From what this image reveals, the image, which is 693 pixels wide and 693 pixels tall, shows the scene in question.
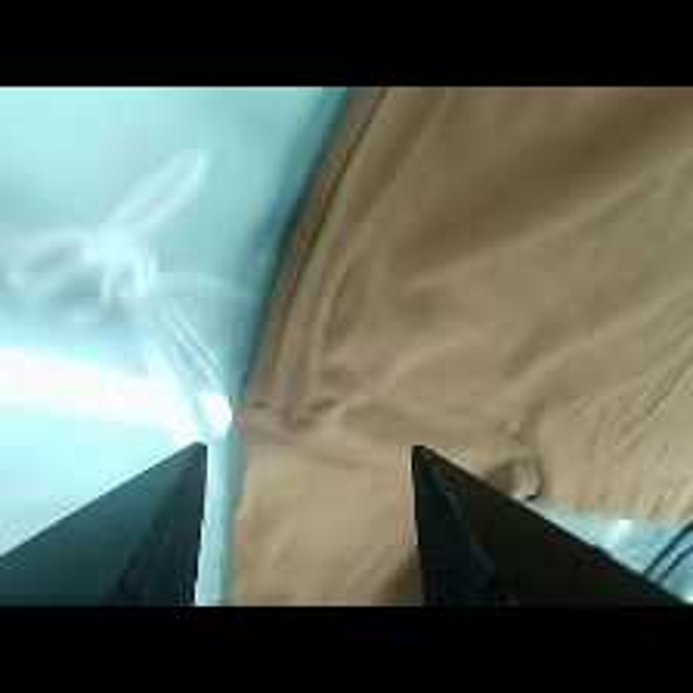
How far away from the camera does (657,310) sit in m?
0.36

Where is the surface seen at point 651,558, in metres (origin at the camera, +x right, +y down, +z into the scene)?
(0.318, 0.194, 0.721)

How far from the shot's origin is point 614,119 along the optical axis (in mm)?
246

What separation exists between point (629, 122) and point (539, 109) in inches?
1.98

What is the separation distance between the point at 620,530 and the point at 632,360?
0.832 ft

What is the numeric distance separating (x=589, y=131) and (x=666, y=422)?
0.30 metres

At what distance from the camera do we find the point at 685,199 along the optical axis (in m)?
0.31

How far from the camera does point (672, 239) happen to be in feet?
1.07

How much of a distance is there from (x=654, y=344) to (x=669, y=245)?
0.252ft

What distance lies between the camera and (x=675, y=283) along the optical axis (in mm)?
357

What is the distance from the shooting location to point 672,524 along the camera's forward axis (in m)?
0.68

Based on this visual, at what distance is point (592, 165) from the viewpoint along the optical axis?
0.26 meters

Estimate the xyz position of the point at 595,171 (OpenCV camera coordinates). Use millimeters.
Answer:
(95, -65, 258)

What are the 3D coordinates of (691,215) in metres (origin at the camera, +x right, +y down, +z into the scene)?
(0.159, -0.062, 0.321)

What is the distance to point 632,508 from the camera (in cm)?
56.3

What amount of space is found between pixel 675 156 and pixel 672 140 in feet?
0.04

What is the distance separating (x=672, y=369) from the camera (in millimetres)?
428

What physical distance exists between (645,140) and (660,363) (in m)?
0.18
